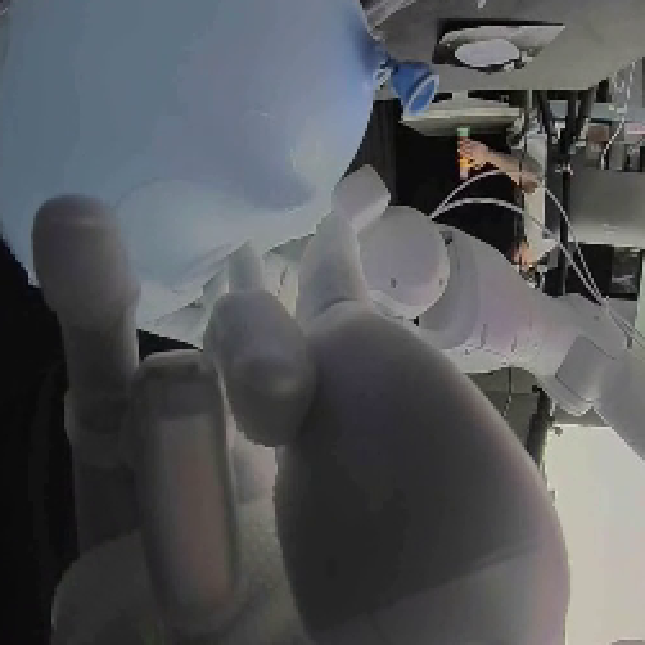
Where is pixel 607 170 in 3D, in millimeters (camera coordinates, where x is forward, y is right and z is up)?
(989, 1081, 464)

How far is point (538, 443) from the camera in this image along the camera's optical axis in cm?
63.1

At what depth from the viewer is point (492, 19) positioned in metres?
0.264

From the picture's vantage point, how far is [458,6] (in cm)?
24.5

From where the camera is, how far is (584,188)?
41.06 inches

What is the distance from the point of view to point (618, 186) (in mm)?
977

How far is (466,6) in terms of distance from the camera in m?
0.245

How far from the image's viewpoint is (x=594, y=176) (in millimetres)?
1015

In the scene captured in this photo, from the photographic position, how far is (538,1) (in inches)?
8.50

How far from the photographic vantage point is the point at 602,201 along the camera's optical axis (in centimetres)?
101.5
